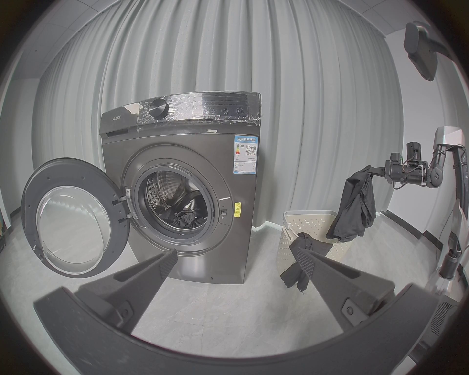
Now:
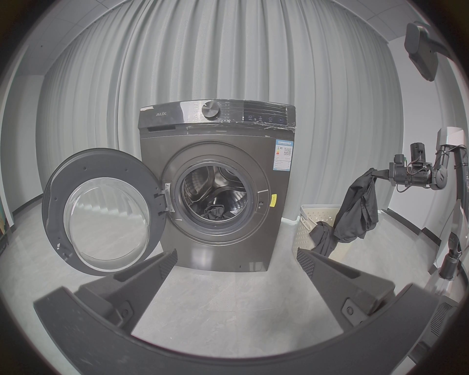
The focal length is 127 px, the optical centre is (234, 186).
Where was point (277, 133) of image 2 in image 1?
[236, 128]
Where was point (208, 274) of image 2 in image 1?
[180, 283]
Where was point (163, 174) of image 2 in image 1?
[122, 180]
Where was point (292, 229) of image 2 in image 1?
[279, 236]
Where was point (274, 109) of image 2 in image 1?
[231, 99]
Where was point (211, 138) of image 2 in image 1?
[161, 140]
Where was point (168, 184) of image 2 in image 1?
[128, 191]
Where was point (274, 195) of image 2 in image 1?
[238, 204]
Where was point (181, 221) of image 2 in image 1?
[145, 228]
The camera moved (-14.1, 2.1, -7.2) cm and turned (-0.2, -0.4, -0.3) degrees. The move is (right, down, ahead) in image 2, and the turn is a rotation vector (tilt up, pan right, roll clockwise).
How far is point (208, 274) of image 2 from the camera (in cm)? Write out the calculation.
Match in image 1: (180, 283)
Lens distortion: too large to triangulate
Depth by eye ≈ 64.0 cm
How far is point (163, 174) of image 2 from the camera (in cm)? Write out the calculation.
Match in image 1: (122, 180)
Lens distortion: too large to triangulate
Depth by eye ≈ 47.1 cm
